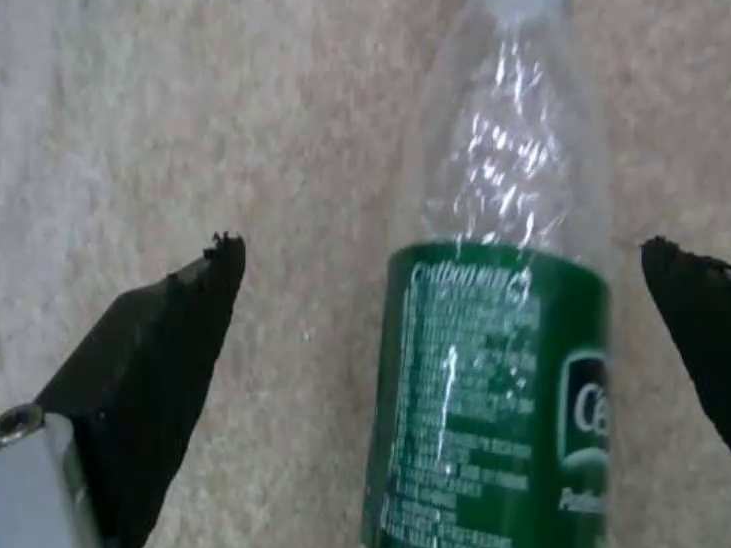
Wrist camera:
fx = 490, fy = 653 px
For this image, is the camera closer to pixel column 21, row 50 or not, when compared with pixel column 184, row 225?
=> No
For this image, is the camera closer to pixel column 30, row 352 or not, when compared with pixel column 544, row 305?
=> No
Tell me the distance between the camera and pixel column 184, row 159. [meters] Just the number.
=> 0.191
